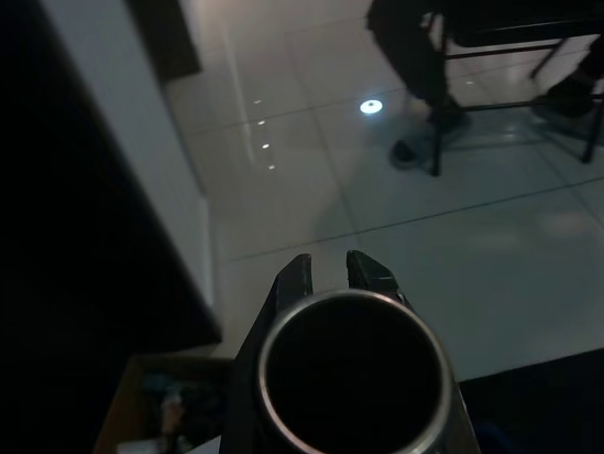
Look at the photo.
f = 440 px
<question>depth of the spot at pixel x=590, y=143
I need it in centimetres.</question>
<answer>That's 98.2 centimetres.</answer>
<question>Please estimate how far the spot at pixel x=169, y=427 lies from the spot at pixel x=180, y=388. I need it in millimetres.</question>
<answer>Straight line: 54 millimetres.</answer>
